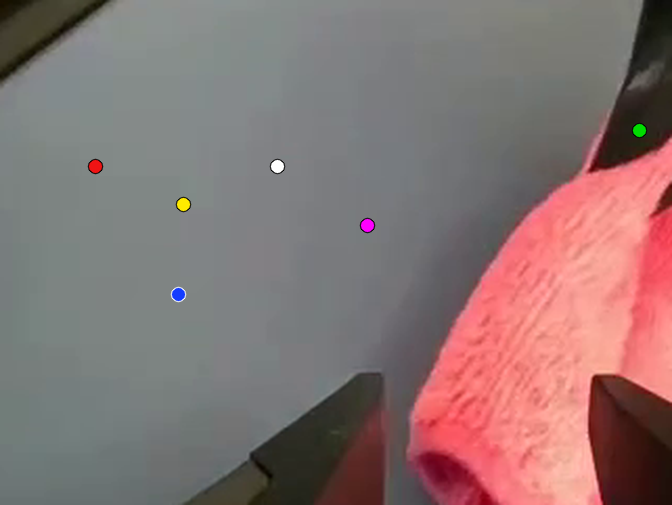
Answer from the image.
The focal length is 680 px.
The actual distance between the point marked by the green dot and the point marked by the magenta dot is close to 82 millimeters.
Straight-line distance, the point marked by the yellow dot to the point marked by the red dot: 22 millimeters.
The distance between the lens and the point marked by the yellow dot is 182 millimeters.
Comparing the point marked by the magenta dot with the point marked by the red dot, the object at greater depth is the point marked by the magenta dot.
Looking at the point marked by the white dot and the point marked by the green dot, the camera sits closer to the point marked by the green dot.
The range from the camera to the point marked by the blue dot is 168 millimeters.
